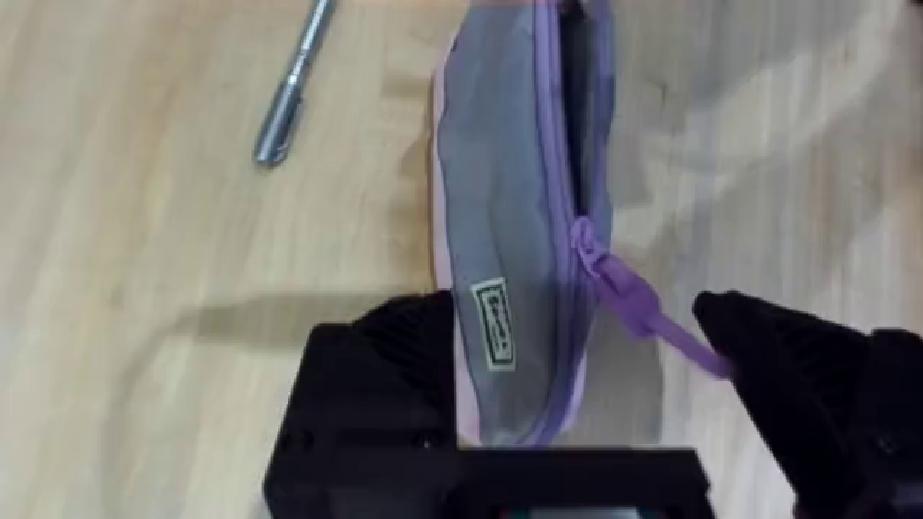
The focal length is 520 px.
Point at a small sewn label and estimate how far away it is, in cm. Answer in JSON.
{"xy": [488, 290], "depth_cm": 22.3}
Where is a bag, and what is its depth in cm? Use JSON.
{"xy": [527, 267], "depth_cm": 21.1}
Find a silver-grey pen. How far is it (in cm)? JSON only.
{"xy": [280, 123], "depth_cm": 27.3}
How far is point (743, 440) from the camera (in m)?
0.294
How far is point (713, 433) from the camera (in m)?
0.292
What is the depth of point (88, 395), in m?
0.248
